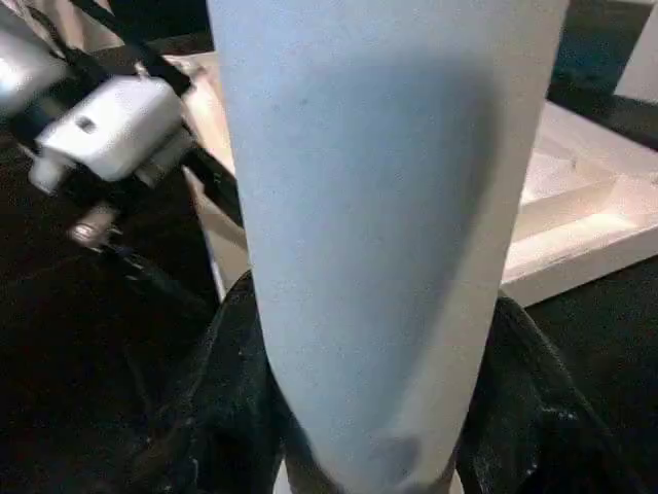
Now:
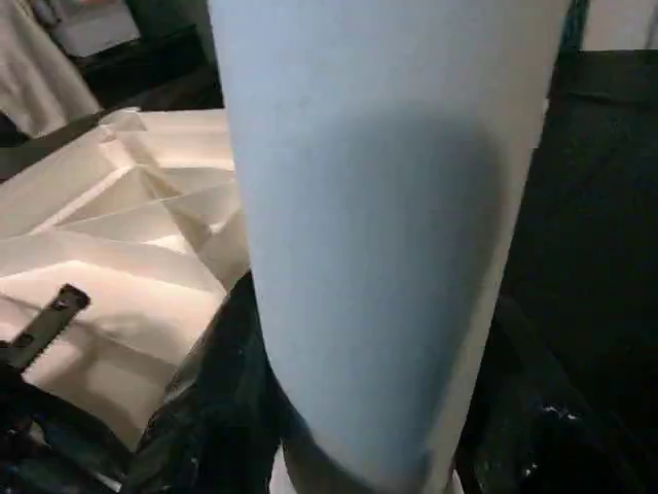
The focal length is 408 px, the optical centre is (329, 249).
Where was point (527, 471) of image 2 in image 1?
on the gripper
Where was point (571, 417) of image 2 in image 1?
on the gripper
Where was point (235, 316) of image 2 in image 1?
on the gripper
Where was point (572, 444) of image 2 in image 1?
on the gripper
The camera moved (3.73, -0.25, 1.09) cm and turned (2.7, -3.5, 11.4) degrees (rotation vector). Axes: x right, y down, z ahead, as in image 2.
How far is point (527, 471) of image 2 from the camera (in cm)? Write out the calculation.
In image 1: it moves with the camera, so can't triangulate
Depth by eye ≈ 6.2 cm
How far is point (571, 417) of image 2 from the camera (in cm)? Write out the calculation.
In image 1: it moves with the camera, so can't triangulate
Depth by eye ≈ 5.7 cm
